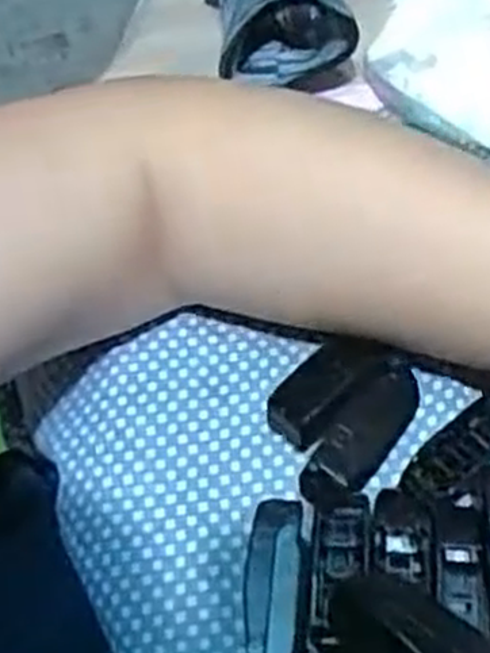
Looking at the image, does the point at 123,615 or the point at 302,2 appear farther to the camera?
the point at 302,2

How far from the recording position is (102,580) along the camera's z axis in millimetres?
318

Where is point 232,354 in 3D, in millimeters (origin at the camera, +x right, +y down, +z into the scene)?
(-4, 9, 348)

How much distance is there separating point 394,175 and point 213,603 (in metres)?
0.14

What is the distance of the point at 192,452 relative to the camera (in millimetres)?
331

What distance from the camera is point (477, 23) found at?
0.36m

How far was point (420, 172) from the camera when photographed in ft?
0.96

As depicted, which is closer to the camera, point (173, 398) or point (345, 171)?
point (345, 171)

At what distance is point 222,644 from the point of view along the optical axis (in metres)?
0.30

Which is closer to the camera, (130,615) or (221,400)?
(130,615)

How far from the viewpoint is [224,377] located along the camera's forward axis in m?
0.34

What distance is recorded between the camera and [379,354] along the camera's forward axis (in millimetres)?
333

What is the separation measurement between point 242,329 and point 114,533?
80 millimetres

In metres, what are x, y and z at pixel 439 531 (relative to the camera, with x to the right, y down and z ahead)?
(0.057, 0.060, 0.302)

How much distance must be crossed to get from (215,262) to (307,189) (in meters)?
0.04

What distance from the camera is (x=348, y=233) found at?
30.1 centimetres

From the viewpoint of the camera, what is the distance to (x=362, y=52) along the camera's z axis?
0.39m

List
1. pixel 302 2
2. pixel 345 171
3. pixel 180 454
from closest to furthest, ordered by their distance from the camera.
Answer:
pixel 345 171, pixel 180 454, pixel 302 2

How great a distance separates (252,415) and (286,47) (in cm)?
15.6

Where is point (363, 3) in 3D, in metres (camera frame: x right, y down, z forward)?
(0.051, -0.140, 0.424)

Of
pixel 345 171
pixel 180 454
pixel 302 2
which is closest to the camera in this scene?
pixel 345 171

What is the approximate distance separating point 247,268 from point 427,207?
58mm
